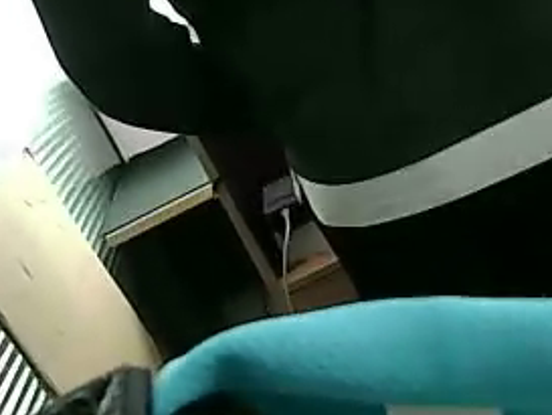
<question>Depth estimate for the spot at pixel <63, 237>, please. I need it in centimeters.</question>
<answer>Approximately 225 cm.</answer>
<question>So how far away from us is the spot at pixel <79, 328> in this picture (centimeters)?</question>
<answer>About 211 cm.</answer>
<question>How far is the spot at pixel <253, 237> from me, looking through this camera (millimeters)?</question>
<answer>About 2438 mm.</answer>
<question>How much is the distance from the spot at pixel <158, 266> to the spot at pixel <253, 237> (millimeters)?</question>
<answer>Best guess: 443 mm.</answer>
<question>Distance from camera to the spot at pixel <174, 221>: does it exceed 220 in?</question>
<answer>No</answer>
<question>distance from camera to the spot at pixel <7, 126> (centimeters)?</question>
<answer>Looks like 221 cm.</answer>
